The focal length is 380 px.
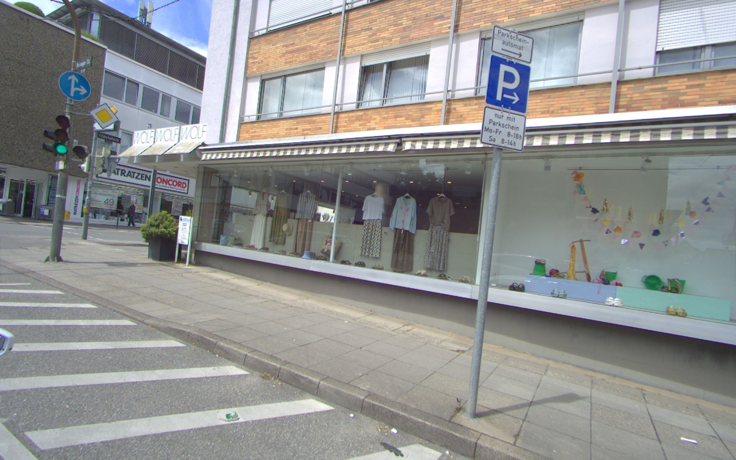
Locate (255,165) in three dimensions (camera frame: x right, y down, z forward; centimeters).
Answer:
(-274, -173, 904)

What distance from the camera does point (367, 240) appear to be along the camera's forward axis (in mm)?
7912

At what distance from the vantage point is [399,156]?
262 inches

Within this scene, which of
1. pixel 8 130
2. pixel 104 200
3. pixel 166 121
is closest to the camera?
pixel 8 130

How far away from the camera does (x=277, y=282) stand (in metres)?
8.46

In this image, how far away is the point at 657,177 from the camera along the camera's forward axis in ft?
18.7

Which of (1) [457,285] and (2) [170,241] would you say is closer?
(1) [457,285]

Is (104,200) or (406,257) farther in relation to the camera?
(104,200)

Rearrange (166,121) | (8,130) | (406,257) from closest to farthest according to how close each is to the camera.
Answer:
(406,257) < (8,130) < (166,121)

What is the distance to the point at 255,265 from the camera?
29.1 ft

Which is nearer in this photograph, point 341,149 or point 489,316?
point 489,316

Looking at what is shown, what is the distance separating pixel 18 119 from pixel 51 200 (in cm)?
476

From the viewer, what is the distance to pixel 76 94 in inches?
331

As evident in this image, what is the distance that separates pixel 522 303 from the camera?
540 centimetres

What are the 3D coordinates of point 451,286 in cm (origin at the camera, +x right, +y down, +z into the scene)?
(130, 70, 598)

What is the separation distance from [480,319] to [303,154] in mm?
4343

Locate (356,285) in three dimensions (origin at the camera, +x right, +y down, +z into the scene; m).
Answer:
(-0.25, 0.84, 7.28)

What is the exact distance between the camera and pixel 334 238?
8.02m

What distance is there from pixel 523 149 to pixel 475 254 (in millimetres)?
3602

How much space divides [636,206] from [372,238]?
4560 mm

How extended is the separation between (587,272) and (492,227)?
5.04 feet

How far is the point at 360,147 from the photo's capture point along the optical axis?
6654 millimetres

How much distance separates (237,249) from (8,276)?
13.2 ft
